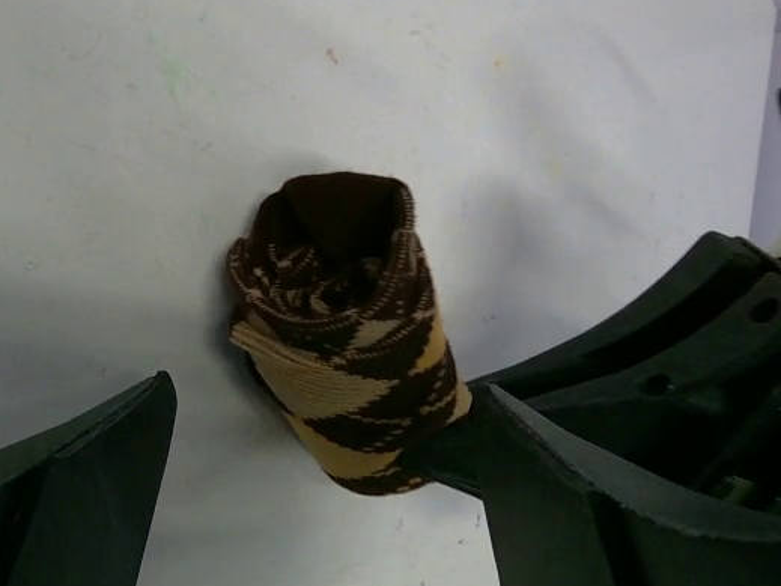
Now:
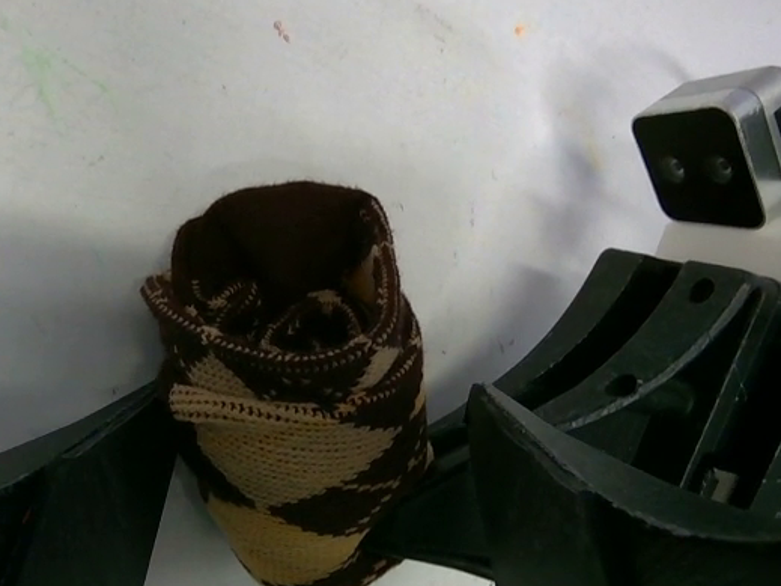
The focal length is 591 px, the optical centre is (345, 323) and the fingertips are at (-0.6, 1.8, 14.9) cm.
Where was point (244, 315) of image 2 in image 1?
[303, 273]
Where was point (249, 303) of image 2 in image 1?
[305, 264]
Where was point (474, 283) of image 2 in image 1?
[470, 267]
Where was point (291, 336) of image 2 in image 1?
[338, 292]
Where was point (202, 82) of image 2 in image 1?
[278, 91]
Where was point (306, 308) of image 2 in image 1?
[354, 270]
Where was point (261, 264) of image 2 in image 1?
[315, 234]
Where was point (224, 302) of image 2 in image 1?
[289, 262]
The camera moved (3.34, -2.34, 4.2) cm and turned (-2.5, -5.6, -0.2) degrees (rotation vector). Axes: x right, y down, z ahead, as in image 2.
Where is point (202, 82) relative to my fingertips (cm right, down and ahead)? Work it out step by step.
Same point in image 1: (278, 91)
Lens distortion: small
Without the rotation = (278, 91) rotated by (2.5, 5.6, 0.2) degrees = (336, 62)
Parallax in x = 336 − 202 = 134 px
Pixels from centre = 336 − 345 = -9 px
Depth = (focal length × move right − pixels from centre × move ahead) / parallax = (591 × 3.34 − (-9) × 4.2) / 134 = (1973.94 − (-37.8)) / 134 = 2011.74 / 134 = 15.0 cm
Right of the camera = (x − centre x) × depth / focal length = (202 − 345) × 15.0 / 591 = -3.6 cm
Down from the camera = (y − centre y) × depth / focal length = (82 − 323) × 15.0 / 591 = -6.1 cm
From the fingertips = (right, down, depth) − fingertips = (-3.6, -6.1, 15.0) − (-0.6, 1.8, 14.9) = (-3.0, -7.9, 0.1) cm
Between the fingers? no
